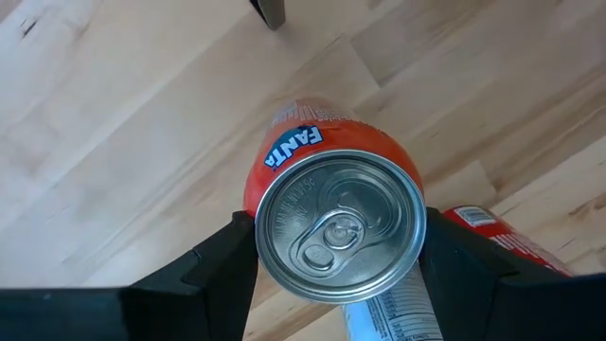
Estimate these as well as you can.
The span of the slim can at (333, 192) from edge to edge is 6 centimeters.
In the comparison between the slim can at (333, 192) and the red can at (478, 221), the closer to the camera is the slim can.
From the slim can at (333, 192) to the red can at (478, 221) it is 17 centimeters.
